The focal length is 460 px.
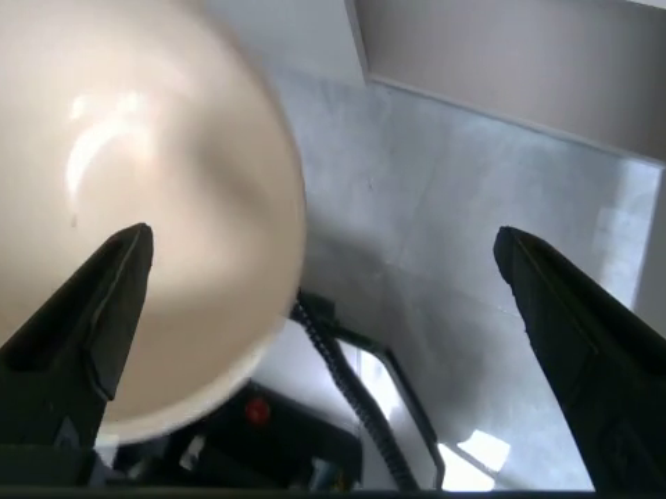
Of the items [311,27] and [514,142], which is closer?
[311,27]

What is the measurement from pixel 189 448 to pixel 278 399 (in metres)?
0.16

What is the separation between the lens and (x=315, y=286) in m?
0.75

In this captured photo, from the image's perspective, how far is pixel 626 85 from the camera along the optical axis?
1.796ft

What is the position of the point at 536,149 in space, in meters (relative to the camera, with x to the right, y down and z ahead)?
(0.289, -0.144, 0.678)

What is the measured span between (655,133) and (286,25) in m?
0.43

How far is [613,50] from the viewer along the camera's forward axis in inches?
21.60

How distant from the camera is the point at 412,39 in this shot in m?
0.59

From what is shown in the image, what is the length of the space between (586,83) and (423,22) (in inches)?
8.09

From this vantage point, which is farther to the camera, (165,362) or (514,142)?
(514,142)

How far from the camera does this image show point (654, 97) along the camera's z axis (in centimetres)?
54.2

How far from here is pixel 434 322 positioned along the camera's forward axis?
0.71 meters

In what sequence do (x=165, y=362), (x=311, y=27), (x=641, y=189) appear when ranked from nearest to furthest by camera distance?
(x=165, y=362)
(x=311, y=27)
(x=641, y=189)

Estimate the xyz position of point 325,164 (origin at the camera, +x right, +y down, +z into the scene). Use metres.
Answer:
(-0.014, -0.138, 0.739)

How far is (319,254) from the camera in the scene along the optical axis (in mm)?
743

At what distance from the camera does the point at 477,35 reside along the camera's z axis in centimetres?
57.5

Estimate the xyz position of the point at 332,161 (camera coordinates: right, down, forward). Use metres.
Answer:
(-0.003, -0.142, 0.737)

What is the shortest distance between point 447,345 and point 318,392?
272 millimetres

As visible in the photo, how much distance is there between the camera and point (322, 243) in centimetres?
74.2

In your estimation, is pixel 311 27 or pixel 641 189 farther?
pixel 641 189

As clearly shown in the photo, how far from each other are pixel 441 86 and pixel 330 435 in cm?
44.9

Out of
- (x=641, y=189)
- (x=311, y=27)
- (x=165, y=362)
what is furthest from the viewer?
(x=641, y=189)

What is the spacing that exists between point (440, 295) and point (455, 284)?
0.092 ft
